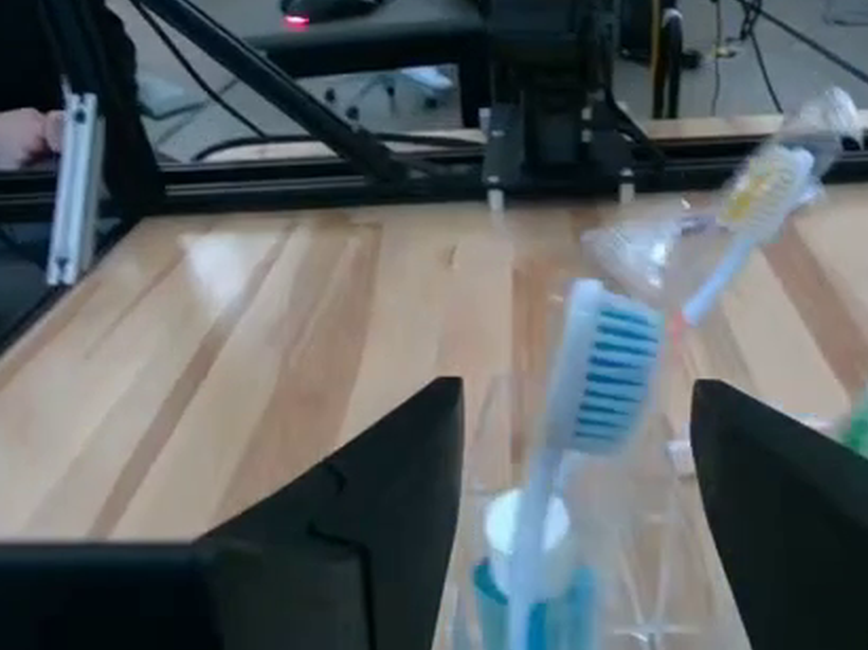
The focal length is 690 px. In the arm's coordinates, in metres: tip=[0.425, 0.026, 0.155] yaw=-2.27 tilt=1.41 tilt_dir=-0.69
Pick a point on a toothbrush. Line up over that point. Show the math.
Toothbrush: pixel (612, 327)
Spot straight below the gripper: (579, 404)
Gap right in the picture ≈ 0.006 m
Gap up in the picture ≈ 0.005 m
Picture right, in the arm's axes = (cos(yaw), sin(yaw)) = (cos(-2.27), sin(-2.27)) = (-0.644, -0.765)
Picture up, in the arm's axes = (-sin(yaw), cos(yaw)) = (0.765, -0.644)
Move = gap right × picture right + gap up × picture up = 0.006 × (-0.644, -0.765) + 0.005 × (0.765, -0.644) = (0.000, -0.008) m
Target = tip + move = (0.425, 0.026) + (0.000, -0.008) = (0.425, 0.018) m
Distance to move = √(0.000² + (-0.008)²) = 0.008 m
Lined up to begin with (within 0.02 m)? 0.008 < 0.02, so yes
